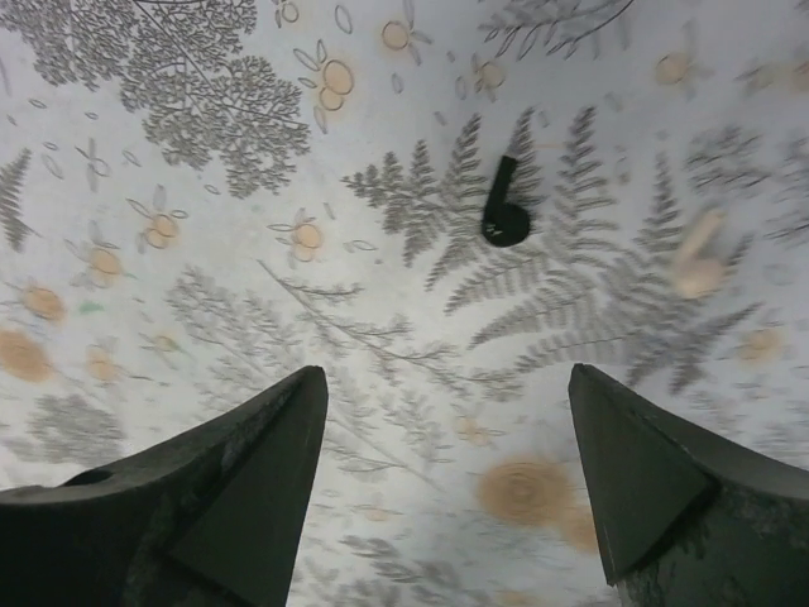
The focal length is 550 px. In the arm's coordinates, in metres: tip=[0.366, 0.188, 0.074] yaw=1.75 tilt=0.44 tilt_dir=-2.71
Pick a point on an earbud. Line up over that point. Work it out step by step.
Earbud: at (699, 272)
Where the gripper would land: (469, 279)
Gap right in the picture ≈ 0.084 m
Gap up in the picture ≈ 0.007 m
Picture right, in the arm's axes = (cos(yaw), sin(yaw)) = (cos(1.75), sin(1.75)) = (-0.178, 0.984)
Picture up, in the arm's axes = (-sin(yaw), cos(yaw)) = (-0.984, -0.178)
Move = gap right × picture right + gap up × picture up = 0.084 × (-0.178, 0.984) + 0.007 × (-0.984, -0.178) = (-0.022, 0.081) m
New position = tip + move = (0.366, 0.188) + (-0.022, 0.081) = (0.344, 0.269) m
Length of the move = √((-0.022)² + 0.081²) = 0.084 m
Lined up before moving (within 0.02 m)? 0.084 ≥ 0.02, so no
